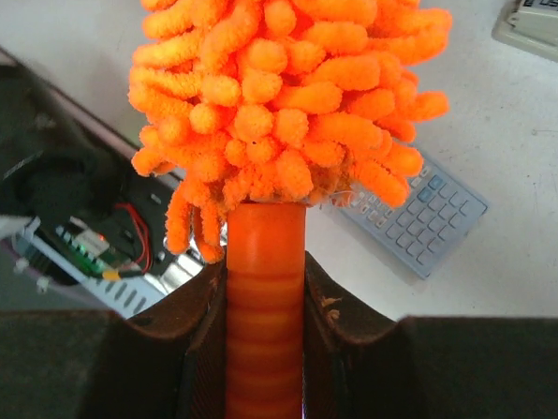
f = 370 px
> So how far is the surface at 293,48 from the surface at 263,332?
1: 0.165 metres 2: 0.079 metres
2
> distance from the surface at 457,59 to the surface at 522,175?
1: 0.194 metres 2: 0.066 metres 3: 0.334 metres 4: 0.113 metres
4
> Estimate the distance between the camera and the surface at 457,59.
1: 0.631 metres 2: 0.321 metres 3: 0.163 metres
2
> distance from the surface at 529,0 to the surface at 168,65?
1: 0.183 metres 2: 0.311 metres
2
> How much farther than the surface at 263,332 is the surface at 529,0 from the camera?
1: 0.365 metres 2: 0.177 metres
2
